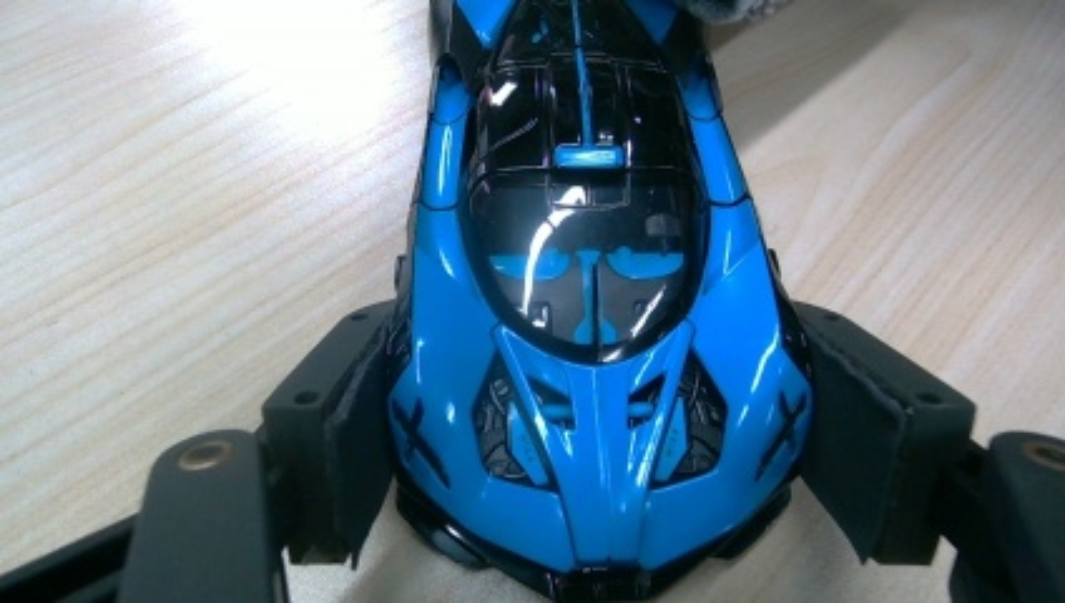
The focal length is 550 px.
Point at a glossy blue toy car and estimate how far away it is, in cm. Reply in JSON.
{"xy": [601, 400], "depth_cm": 8.1}
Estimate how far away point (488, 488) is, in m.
0.073
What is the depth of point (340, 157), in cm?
13.9
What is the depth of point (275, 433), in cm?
6.4
